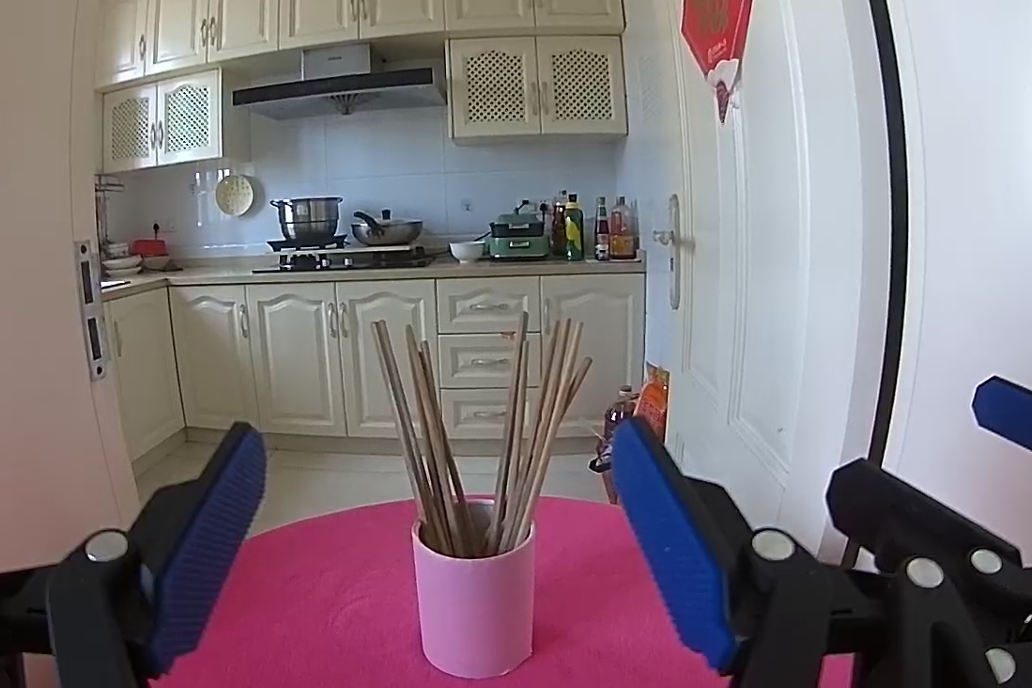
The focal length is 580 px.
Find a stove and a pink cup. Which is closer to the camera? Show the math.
Stove: at (339, 255), depth: about 247.0 cm
Pink cup: at (475, 602), depth: about 32.0 cm
Comparison: 32.0 < 247.0
Closer to the camera: pink cup
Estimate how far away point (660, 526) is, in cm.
9.3
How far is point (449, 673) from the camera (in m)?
0.334
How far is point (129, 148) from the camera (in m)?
2.640
